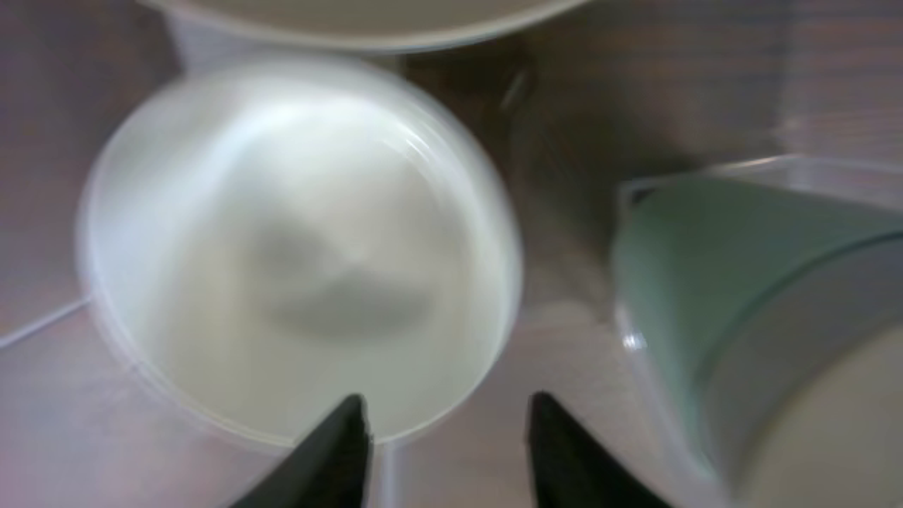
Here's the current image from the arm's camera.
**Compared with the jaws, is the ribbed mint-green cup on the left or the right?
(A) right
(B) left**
(A)

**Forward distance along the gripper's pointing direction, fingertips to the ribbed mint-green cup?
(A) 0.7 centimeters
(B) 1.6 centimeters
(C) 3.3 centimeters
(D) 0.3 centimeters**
(C)

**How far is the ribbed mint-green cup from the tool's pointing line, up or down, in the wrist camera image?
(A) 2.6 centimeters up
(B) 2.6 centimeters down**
(A)

